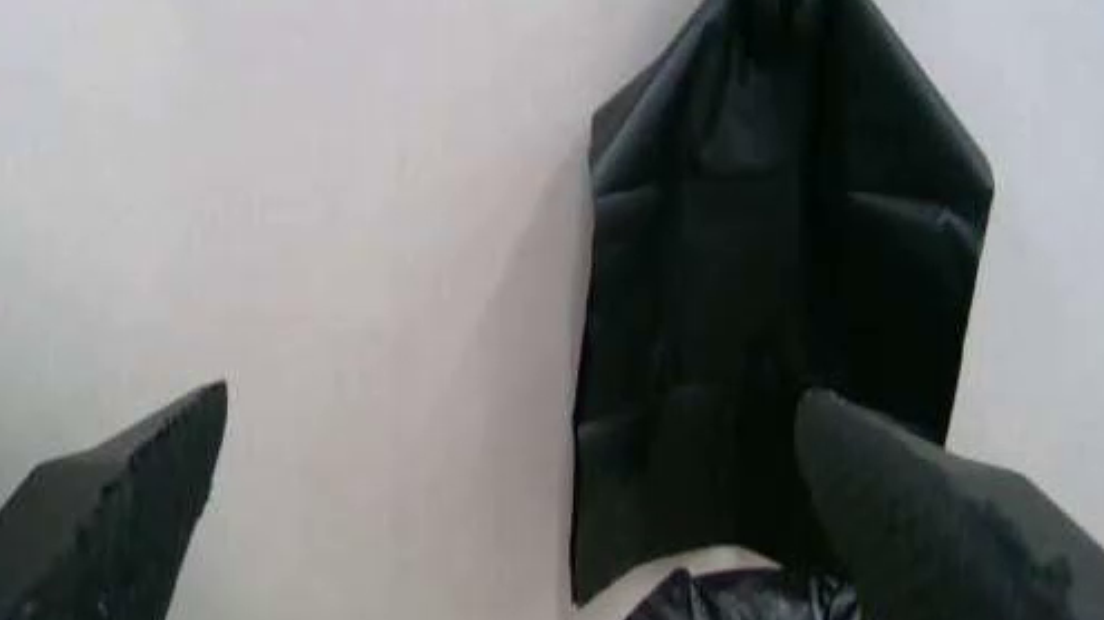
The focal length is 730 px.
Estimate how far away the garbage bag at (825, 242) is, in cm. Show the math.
Actual size ≈ 25.2 cm
Endpoints: (594, 228), (977, 252)
Apparent size = √((977 - 594)² + (252 - 228)²) = 384 px
Depth = focal length · actual size / apparent size = 730 · 25.2 / 384 = 47.9 cm
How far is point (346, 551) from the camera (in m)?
0.615
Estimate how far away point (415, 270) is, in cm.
55.3
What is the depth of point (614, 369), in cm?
51.6
